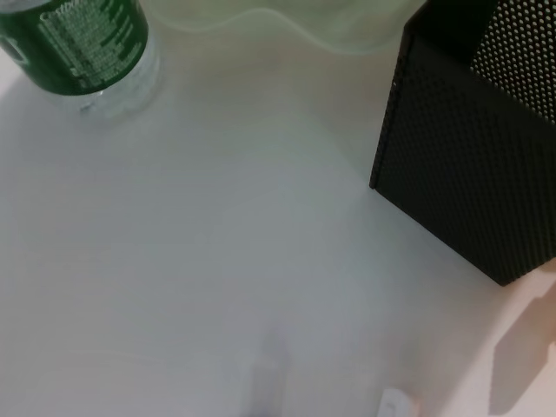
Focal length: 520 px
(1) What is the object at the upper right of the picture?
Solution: A black mesh holder
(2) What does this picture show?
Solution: A pale tabletop seen from above, with a black mesh holder, the bottom of a clear container with a green label, and a wavy-edged translucent item near the top.
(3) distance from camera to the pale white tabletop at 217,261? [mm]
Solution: 228
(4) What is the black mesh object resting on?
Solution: It is resting on a pale white surface.
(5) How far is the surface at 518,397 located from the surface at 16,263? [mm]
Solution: 215
